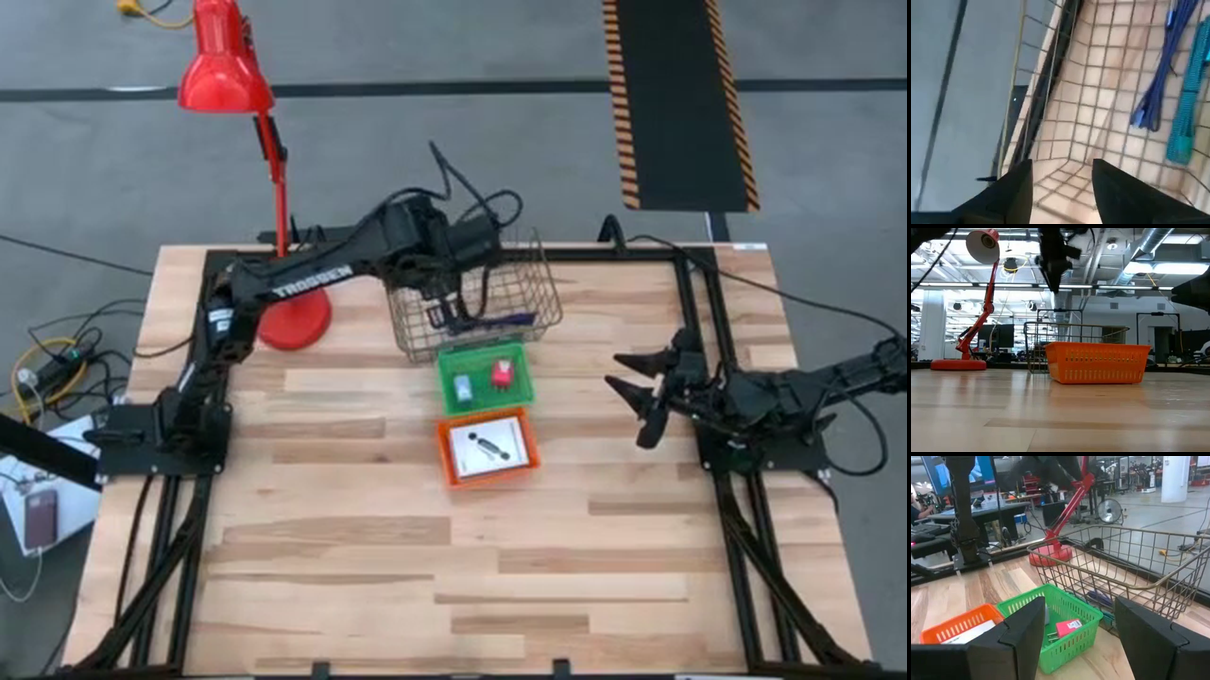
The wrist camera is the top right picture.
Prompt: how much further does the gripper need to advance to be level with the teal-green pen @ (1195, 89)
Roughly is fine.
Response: About 17 centimetres, forward only.

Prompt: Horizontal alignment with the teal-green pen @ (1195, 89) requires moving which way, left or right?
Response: It's right for the teal-green pen @ (1195, 89).

